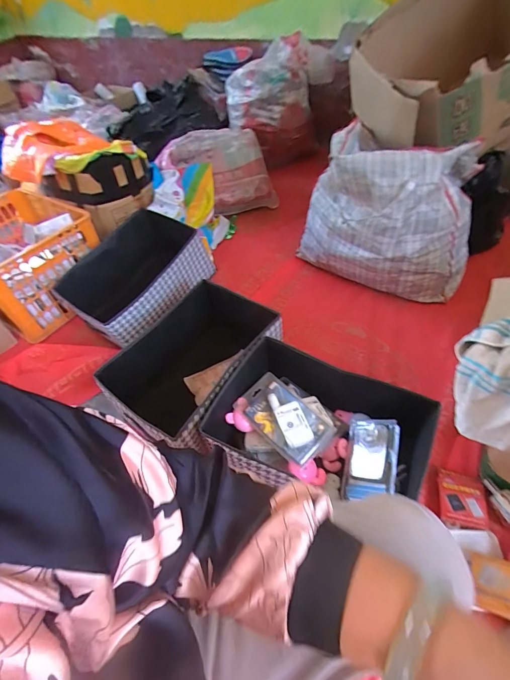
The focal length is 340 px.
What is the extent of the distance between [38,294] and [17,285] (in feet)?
0.206

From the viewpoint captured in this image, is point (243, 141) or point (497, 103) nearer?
point (497, 103)

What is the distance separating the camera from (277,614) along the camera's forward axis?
220 millimetres

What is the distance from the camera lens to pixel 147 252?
1187mm

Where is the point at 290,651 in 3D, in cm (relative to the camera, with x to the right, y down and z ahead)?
(3.0, 26.4, 28.6)

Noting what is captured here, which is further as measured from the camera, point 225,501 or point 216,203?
point 216,203

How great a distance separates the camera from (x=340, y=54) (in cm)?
143.9

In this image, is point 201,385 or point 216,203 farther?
point 216,203

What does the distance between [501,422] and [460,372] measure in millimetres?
100

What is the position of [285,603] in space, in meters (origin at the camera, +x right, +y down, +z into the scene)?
(0.020, 0.170, 0.217)

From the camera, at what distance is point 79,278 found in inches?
46.56

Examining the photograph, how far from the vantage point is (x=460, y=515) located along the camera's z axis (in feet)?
2.220

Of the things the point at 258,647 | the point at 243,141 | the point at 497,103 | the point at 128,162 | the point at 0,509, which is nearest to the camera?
the point at 0,509

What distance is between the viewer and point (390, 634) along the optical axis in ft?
0.633

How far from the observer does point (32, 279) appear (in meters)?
1.104

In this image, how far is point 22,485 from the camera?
13.9 cm

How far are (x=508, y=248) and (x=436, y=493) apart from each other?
3.339 feet

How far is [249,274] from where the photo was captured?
1310 millimetres

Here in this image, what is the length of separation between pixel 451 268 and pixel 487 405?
59.9cm

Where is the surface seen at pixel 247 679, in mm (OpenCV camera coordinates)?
(-7, 297, 295)

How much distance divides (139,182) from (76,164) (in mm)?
217

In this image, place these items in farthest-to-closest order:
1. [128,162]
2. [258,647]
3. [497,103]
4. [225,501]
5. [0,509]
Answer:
[128,162] → [497,103] → [258,647] → [225,501] → [0,509]

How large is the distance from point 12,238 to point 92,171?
65.9 cm
